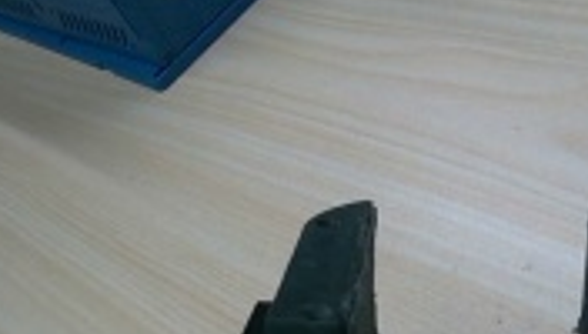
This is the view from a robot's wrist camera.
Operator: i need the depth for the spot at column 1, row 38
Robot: Approximately 16.1 in.
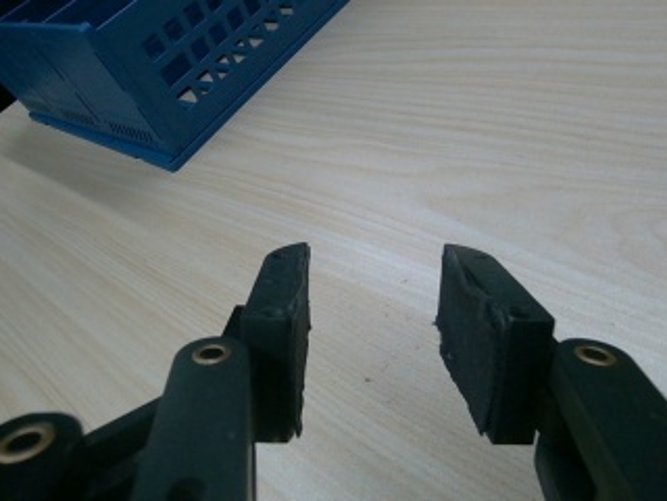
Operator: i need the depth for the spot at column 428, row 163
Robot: Approximately 8.8 in.
